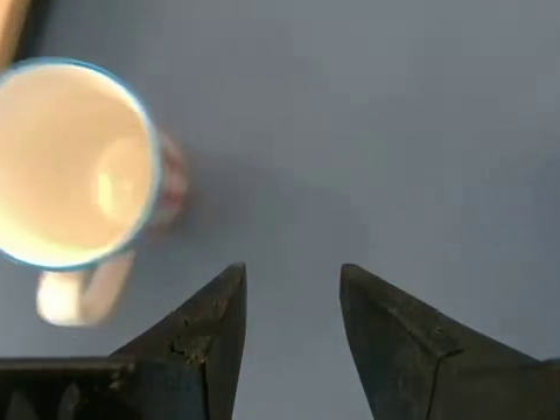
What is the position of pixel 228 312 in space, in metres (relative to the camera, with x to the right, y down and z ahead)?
(-0.010, 0.020, 0.075)

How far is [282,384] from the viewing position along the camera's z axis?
0.242 meters

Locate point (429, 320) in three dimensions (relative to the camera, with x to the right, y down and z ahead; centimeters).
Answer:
(2.8, 2.1, 7.3)

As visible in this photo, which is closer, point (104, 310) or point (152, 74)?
point (104, 310)

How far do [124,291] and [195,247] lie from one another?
0.179ft

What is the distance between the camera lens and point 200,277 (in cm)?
24.0

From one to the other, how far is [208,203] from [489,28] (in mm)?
208

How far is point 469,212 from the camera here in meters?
0.244

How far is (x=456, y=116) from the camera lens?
243mm

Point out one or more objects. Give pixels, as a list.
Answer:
- red-patterned mug (58, 163)

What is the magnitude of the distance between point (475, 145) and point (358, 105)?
7.8cm

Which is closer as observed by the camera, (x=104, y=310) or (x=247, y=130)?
(x=104, y=310)

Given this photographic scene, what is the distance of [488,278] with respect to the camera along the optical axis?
0.245 metres

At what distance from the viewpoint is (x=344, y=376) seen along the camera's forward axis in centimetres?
24.4

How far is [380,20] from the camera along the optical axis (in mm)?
240

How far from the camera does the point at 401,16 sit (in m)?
0.240

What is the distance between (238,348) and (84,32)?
237 millimetres
